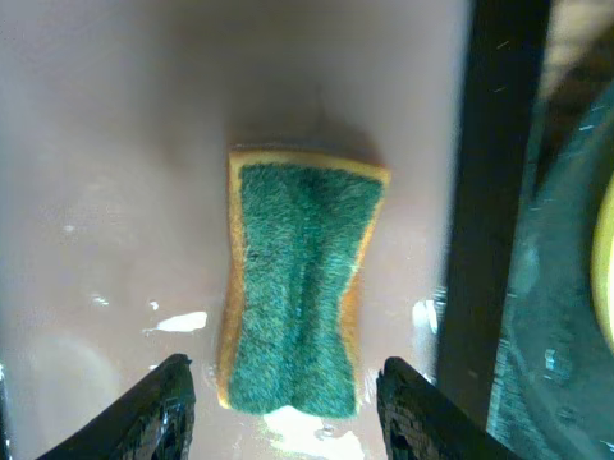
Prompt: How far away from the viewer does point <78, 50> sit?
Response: 13.5cm.

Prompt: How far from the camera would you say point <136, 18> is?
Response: 13.5cm.

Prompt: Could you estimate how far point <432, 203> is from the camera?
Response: 16.3cm.

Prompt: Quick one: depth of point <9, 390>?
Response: 15.8cm.

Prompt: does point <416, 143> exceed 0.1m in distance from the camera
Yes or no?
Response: Yes.

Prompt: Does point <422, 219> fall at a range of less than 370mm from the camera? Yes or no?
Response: Yes.

